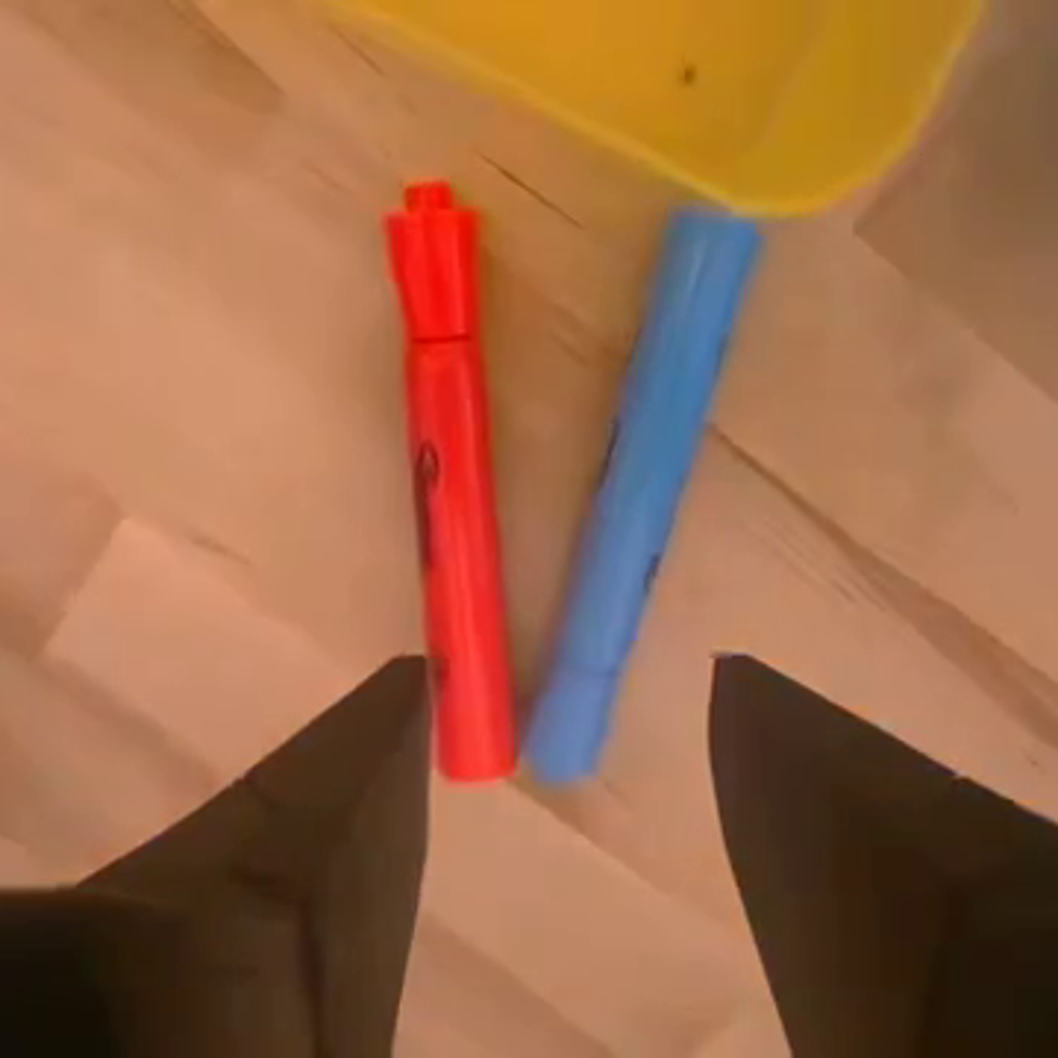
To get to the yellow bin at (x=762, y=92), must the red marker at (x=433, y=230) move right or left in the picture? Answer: right
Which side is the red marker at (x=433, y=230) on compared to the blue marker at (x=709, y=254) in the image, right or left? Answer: left
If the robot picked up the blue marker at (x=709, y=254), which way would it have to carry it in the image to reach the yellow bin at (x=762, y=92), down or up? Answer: up
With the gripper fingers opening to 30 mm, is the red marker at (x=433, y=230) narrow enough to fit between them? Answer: yep
